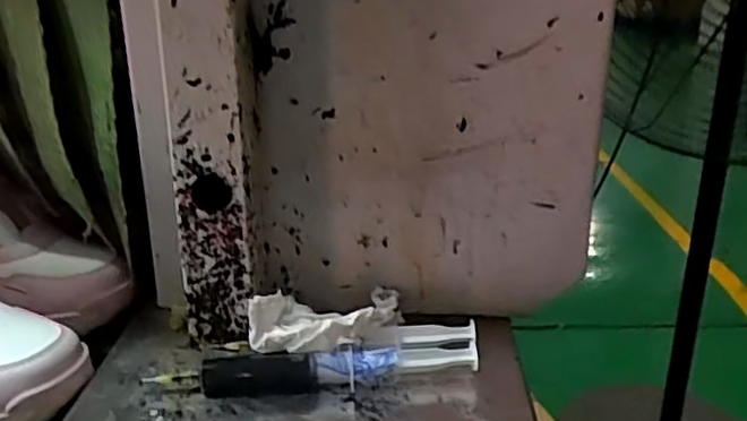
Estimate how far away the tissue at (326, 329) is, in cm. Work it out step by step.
Edge pixels: (248, 323), (402, 319)
Physical size ≈ 8.7 cm
Size in the image = √((402 - 248)² + (323 - 319)²) = 154 px
Focal length ≈ 720 px
Distance from the camera = focal length × physical size / size in the image = 720 × 8.7 / 154 = 40.7 cm
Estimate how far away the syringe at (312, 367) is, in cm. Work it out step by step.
Edge pixels: (141, 381), (477, 347)
Physical size ≈ 18.3 cm
Size in the image = √((477 - 141)² + (381 - 347)²) = 338 px
Distance from the camera = focal length × physical size / size in the image = 720 × 18.3 / 338 = 39.0 cm
